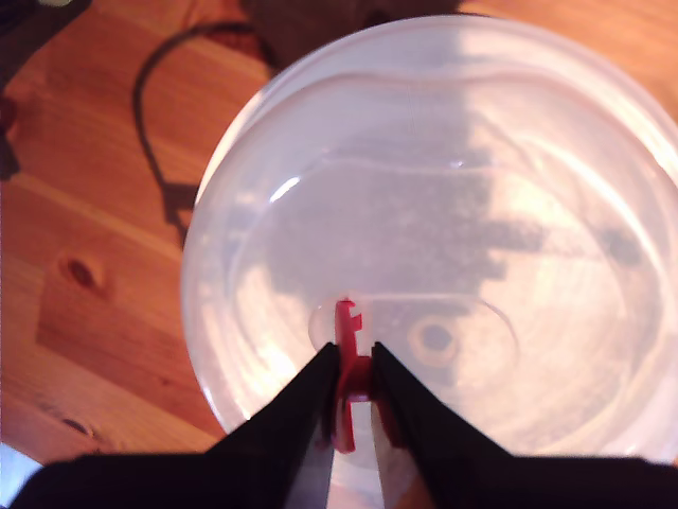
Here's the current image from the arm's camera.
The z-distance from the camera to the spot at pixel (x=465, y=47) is 153 mm.
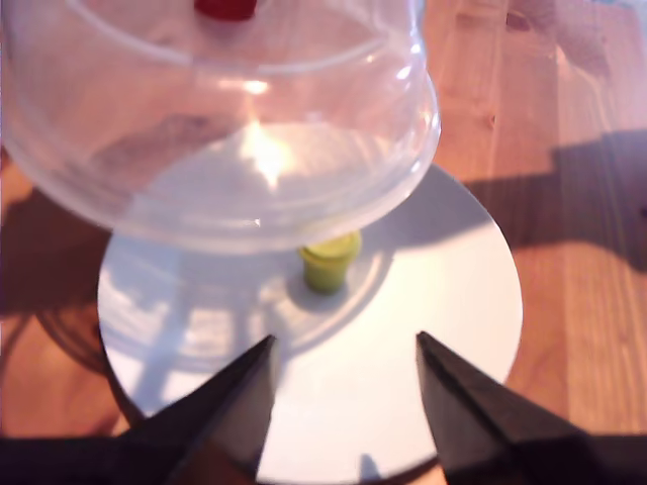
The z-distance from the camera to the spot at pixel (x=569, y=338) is 236 mm.
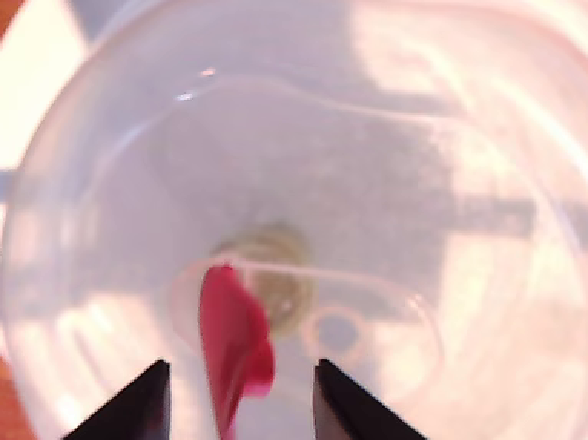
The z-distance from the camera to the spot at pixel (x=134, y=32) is 192 mm.
